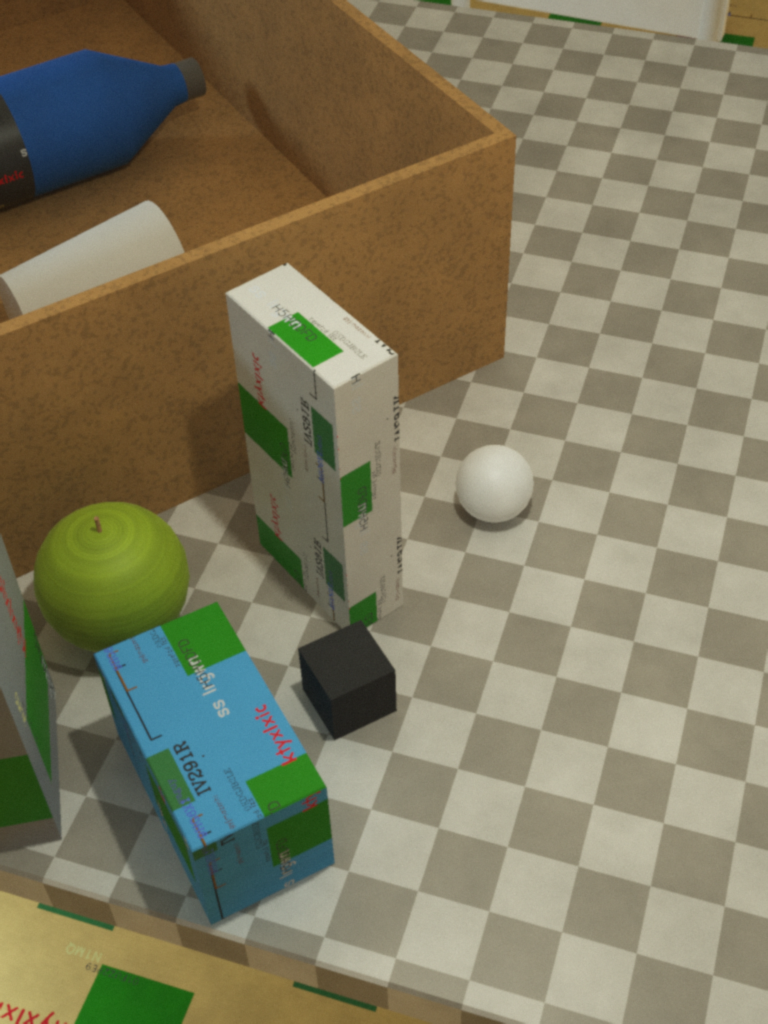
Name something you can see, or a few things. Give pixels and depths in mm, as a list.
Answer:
- bottle (83, 117): 999 mm
- box (217, 761): 631 mm

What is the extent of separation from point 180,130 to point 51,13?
0.756 feet

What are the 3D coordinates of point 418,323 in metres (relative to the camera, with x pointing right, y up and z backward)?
(0.021, 0.116, -0.850)

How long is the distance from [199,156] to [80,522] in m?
0.451

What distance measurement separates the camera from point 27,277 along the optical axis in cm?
87.1

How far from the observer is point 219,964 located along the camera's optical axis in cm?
162.3

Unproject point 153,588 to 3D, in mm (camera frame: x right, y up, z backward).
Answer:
(-120, -40, -720)

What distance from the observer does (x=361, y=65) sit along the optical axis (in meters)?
0.902

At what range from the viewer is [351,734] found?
72.5 cm

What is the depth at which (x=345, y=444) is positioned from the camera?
656 mm

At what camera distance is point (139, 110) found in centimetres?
102.5

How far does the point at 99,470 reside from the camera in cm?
78.2

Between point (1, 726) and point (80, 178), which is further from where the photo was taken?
point (80, 178)

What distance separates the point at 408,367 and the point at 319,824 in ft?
1.095

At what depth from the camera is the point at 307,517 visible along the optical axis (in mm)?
731

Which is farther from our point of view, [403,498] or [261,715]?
[403,498]

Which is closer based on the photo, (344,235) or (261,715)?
(261,715)

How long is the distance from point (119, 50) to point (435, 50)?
0.893 ft
